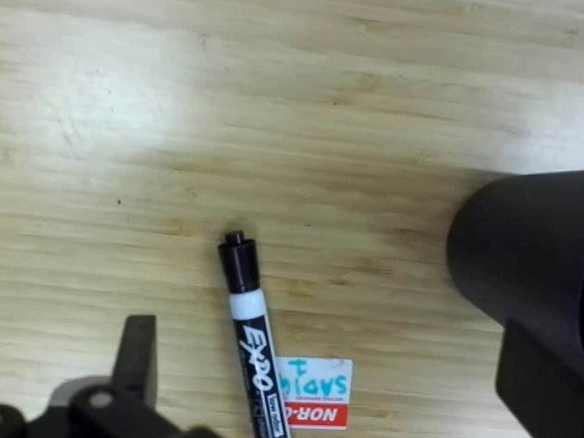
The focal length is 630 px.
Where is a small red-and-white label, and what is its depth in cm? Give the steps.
Location: (323, 385)
Endpoints: (312, 429), (314, 357)
Apparent size = sqrt((314 - 312)^2 + (429 - 357)^2) = 72 px
Actual size: about 3.8 cm
Depth = focal length * actual size / apparent size = 630 * 3.8 / 72 = 33.2 cm
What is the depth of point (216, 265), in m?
0.31
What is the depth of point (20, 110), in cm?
28.9
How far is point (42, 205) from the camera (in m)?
0.30
